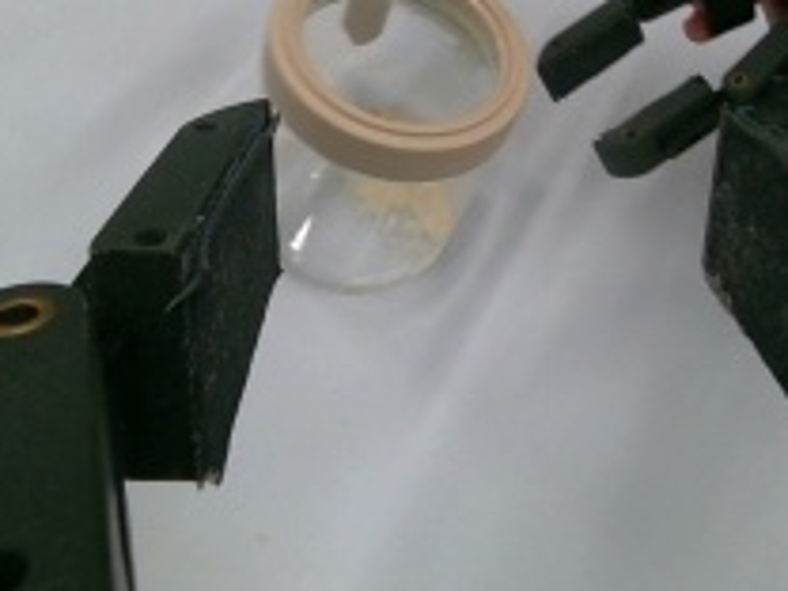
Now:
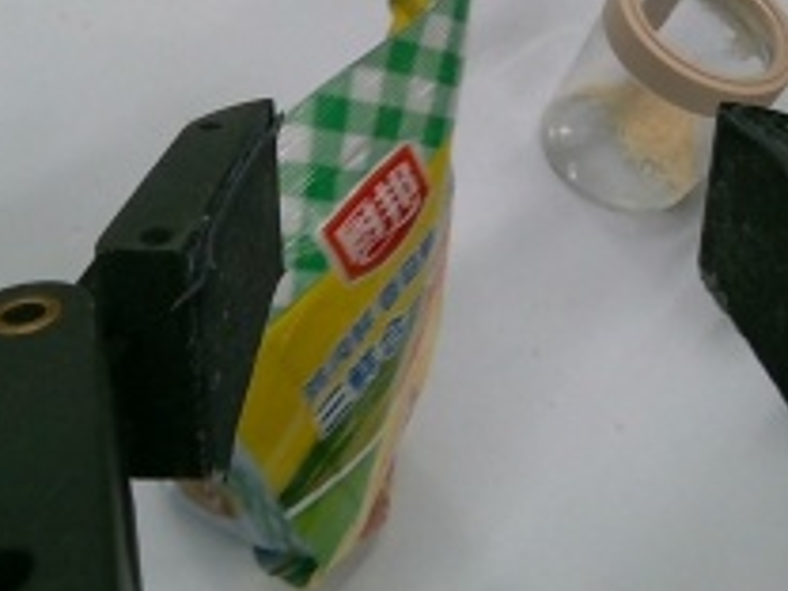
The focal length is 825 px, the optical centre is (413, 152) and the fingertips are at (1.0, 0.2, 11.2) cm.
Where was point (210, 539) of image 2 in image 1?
out of view
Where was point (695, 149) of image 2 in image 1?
[449, 183]
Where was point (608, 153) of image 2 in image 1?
[339, 213]
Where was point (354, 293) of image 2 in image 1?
out of view
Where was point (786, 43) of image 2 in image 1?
[513, 49]
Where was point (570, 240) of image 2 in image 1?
[303, 343]
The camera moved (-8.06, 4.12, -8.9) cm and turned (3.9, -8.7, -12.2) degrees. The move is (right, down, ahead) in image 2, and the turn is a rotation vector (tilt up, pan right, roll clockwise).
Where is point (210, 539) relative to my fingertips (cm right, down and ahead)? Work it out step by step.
Same point in image 1: out of view, so can't triangulate
Depth by eye ≈ 26.2 cm
Right of the camera = (x − centre x) × depth ÷ focal length = (210 − 413) × 26.2 ÷ 825 = -6.4 cm
Down from the camera = (y − centre y) × depth ÷ focal length = (539 − 152) × 26.2 ÷ 825 = 12.3 cm
Offset = (right, down, depth) − fingertips = (-6.4, 12.3, 26.2) − (1.0, 0.2, 11.2) = (-7.4, 12.1, 15.0) cm
Would closing now pinch that exact spot? no
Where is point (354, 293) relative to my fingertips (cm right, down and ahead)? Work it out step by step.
Same point in image 1: out of view, so can't triangulate
Depth by eye ≈ 15.3 cm
Right of the camera = (x − centre x) × depth ÷ focal length = (354 − 413) × 15.3 ÷ 825 = -1.1 cm
Down from the camera = (y − centre y) × depth ÷ focal length = (293 − 152) × 15.3 ÷ 825 = 2.6 cm
Offset = (right, down, depth) − fingertips = (-1.1, 2.6, 15.3) − (1.0, 0.2, 11.2) = (-2.1, 2.4, 4.1) cm
Would closing now pinch that exact spot? no
